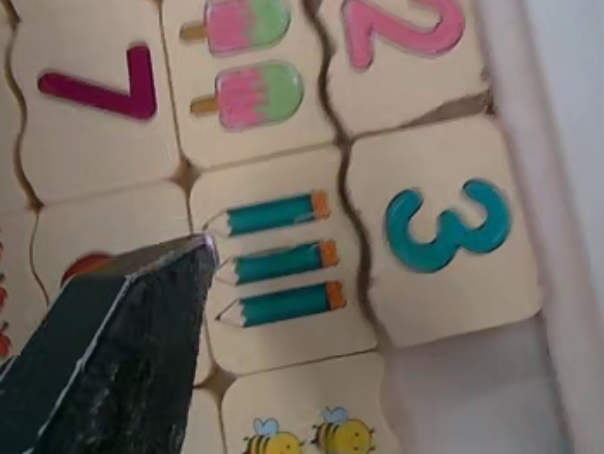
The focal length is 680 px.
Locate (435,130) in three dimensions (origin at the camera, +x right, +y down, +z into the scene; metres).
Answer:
(0.023, -0.017, 0.117)

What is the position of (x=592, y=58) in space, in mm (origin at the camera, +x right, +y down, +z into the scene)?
(53, -31, 116)

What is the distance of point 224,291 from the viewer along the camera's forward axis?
11.8cm

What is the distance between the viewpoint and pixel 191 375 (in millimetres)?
97

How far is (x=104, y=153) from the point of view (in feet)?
0.410

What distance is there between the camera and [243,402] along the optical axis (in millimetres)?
115

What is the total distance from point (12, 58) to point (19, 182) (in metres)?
0.024

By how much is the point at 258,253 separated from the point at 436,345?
1.34 inches

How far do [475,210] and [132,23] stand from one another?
7.1 centimetres

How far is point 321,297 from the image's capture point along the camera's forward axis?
115 mm

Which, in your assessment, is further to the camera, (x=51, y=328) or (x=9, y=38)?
(x=9, y=38)

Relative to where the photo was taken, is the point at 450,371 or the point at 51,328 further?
the point at 450,371

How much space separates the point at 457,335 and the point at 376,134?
0.037 meters

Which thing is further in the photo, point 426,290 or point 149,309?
point 426,290

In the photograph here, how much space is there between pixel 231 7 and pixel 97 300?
7.1 cm

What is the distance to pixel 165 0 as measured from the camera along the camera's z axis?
127 mm

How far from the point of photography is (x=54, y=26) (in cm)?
13.0

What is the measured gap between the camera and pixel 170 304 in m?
0.088

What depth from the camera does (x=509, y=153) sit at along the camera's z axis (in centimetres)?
11.5

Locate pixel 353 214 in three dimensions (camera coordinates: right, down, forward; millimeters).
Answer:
(9, -2, 117)
